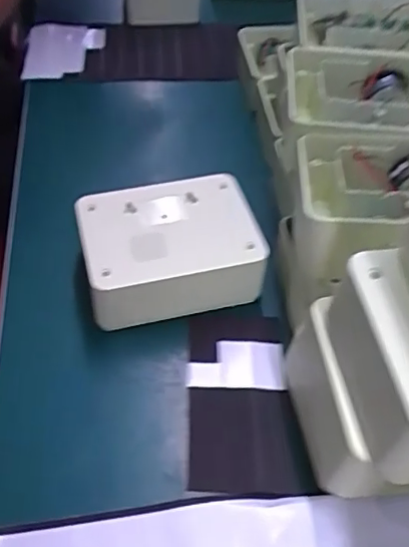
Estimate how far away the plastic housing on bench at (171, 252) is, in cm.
48.3
